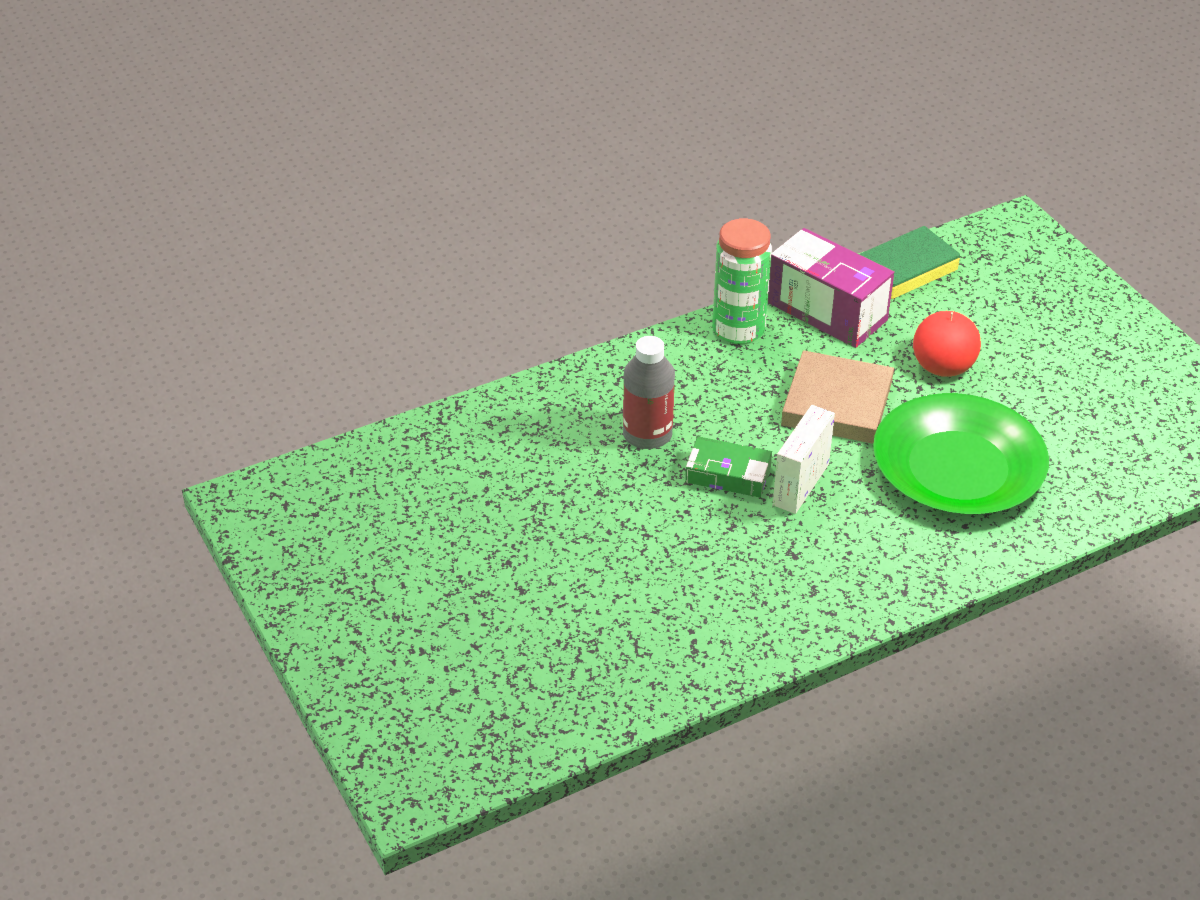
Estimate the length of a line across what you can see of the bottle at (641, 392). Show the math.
Actual size ~ 5.3 cm
Opposite edges: (623, 392), (673, 392)
Apparent size = 673 - 623 = 50 px
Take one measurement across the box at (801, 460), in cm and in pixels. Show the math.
Actual size ~ 11.5 cm
Opposite edges: (773, 504), (833, 413)
Apparent size = sqrt((833 - 773)**2 + (504 - 413)**2) = 109 px
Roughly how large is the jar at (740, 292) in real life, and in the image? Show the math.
Actual size ~ 14.7 cm
Opposite edges: (736, 343), (746, 219)
Apparent size = sqrt((746 - 736)**2 + (343 - 219)**2) = 124 px
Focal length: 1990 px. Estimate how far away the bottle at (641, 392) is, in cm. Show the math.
Distance from the camera = focal length * actual size / apparent size = 1990 * 5.3 / 50 = 210.9 cm
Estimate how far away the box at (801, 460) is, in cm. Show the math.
Distance from the camera = focal length * actual size / apparent size = 1990 * 11.5 / 109 = 210.0 cm
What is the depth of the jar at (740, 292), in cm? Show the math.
Distance from the camera = focal length * actual size / apparent size = 1990 * 14.7 / 124 = 235.9 cm
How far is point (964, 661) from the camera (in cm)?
293.0
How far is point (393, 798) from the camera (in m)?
1.83
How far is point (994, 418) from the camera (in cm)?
218.3
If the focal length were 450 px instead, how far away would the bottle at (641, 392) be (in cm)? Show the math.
Distance from the camera = focal length * actual size / apparent size = 450 * 5.3 / 50 = 47.7 cm
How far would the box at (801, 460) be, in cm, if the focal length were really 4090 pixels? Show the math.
Distance from the camera = focal length * actual size / apparent size = 4090 * 11.5 / 109 = 431.5 cm
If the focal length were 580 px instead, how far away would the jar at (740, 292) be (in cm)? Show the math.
Distance from the camera = focal length * actual size / apparent size = 580 * 14.7 / 124 = 68.8 cm
